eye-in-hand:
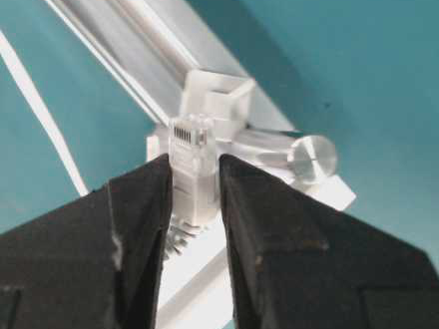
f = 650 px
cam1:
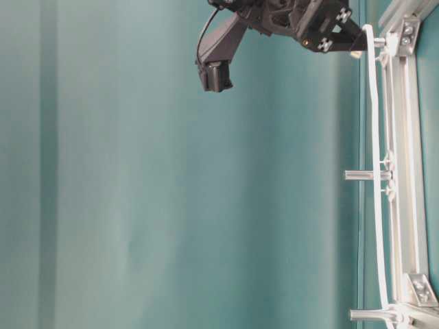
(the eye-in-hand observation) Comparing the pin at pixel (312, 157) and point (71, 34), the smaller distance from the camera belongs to the pin at pixel (312, 157).
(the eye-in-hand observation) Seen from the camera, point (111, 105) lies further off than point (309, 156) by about 0.051 m.
